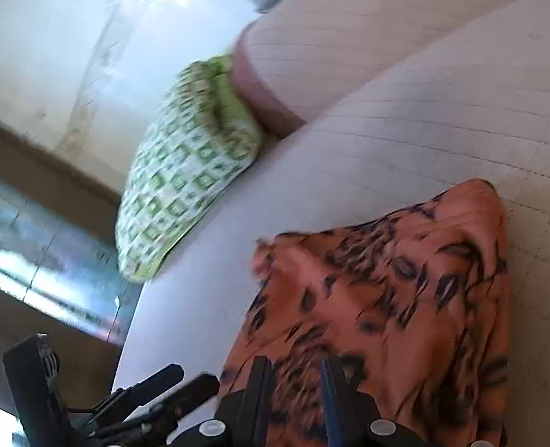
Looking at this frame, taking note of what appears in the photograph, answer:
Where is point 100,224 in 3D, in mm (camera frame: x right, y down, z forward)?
(-731, -19, 1248)

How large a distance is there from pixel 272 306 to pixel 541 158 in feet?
0.863

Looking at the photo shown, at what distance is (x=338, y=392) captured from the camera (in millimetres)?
87

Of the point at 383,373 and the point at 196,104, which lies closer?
the point at 383,373

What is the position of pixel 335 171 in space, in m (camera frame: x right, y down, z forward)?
(0.081, -0.071, 0.438)

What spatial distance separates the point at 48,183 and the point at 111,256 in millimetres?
436

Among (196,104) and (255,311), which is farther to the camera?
(196,104)

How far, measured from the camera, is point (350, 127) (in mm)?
481

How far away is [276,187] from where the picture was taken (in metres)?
0.558

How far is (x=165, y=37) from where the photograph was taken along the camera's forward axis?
2.841 feet

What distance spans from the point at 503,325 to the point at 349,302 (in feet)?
0.310

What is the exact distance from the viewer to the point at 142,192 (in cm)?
74.5

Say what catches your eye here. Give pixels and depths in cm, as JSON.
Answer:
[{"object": "garment", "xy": [392, 302], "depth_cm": 17.4}]

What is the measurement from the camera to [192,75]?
0.776 m

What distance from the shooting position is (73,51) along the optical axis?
2.977ft

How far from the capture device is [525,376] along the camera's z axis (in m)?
0.135

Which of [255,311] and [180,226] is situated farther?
[180,226]

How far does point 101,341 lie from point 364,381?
1.187 meters
